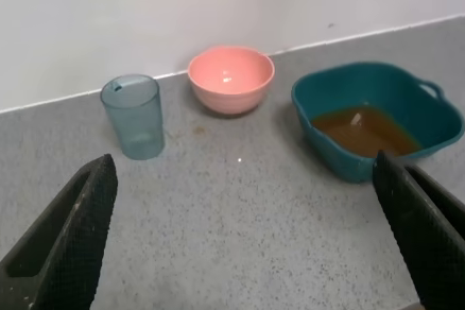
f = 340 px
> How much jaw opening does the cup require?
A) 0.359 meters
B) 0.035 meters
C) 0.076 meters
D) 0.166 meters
C
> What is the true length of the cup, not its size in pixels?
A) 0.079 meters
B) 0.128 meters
B
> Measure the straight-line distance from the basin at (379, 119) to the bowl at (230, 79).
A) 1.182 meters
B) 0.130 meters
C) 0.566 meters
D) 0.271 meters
D
